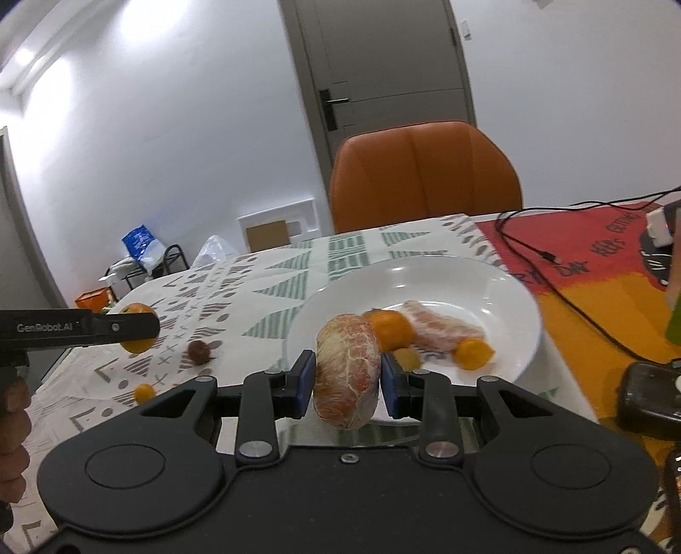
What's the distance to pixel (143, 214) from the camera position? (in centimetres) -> 174.8 centimetres.
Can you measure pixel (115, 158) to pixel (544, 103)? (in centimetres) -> 234.9 centimetres.
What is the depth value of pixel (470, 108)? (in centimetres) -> 144.9 centimetres.
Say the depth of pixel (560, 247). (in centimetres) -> 36.4 centimetres.
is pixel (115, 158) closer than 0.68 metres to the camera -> No.
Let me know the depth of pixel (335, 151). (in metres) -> 1.595 metres.
